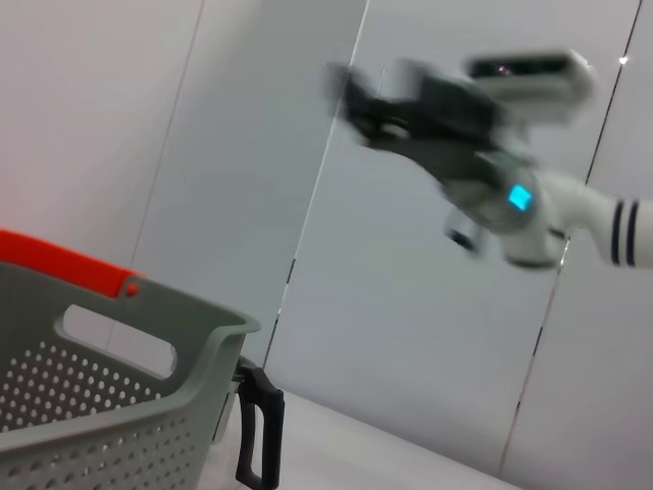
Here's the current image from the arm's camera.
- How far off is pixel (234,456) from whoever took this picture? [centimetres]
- 66.0 centimetres
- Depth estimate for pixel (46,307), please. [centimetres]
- 47.7 centimetres
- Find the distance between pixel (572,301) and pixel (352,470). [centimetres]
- 39.7 centimetres
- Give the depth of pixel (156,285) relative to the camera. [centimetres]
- 45.0 centimetres
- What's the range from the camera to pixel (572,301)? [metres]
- 0.884 metres
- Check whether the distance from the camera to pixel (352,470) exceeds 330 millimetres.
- yes
